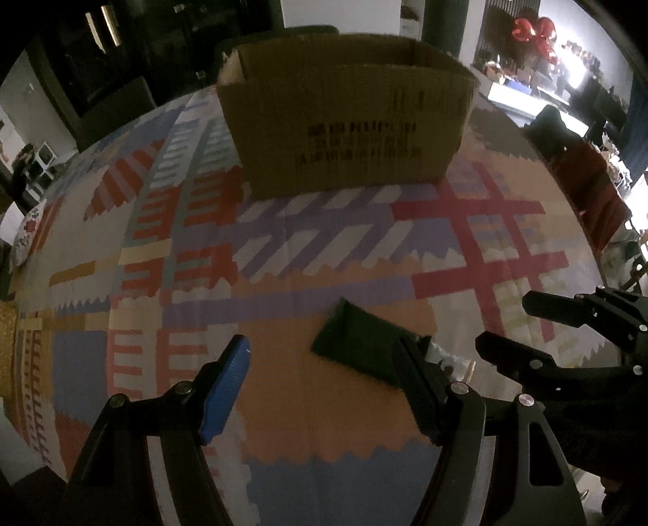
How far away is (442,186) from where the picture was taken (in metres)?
0.275

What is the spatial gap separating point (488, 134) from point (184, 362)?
57.7cm

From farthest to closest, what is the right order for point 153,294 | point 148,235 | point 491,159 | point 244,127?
1. point 491,159
2. point 148,235
3. point 153,294
4. point 244,127

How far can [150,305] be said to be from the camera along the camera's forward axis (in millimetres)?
234

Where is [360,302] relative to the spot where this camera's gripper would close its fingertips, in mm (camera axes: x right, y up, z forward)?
(36, 10, 93)

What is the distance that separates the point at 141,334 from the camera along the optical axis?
8.69 inches

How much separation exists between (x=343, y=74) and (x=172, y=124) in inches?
18.01

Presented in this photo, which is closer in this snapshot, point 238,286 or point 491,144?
point 238,286

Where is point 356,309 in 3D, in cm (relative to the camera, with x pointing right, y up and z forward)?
(3.1, -3.0, 21.5)

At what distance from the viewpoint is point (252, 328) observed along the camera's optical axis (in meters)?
0.220

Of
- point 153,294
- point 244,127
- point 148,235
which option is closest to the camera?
point 244,127

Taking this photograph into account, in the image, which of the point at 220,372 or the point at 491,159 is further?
the point at 491,159

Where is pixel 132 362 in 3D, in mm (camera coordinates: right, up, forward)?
(-211, -98, 208)

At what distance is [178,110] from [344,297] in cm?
58.9

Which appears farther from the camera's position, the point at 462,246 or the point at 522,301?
the point at 462,246

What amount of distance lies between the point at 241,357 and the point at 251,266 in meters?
0.153

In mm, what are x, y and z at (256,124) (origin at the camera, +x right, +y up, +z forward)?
(-55, 128, 178)

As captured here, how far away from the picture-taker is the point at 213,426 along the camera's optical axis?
0.065m

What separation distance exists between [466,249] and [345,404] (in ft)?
0.659

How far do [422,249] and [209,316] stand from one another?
0.226 meters

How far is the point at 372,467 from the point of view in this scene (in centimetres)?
16.4

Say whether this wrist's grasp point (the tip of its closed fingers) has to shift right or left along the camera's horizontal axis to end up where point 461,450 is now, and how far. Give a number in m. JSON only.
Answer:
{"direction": "right", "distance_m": 0.036}

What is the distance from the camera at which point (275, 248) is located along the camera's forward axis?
251 millimetres

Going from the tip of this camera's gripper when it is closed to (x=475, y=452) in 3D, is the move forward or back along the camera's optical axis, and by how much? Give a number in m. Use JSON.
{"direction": "back", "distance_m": 0.089}

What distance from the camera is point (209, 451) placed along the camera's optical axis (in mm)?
172

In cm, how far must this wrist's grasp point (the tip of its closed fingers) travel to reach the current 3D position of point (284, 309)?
10.1

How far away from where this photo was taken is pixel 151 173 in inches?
12.95
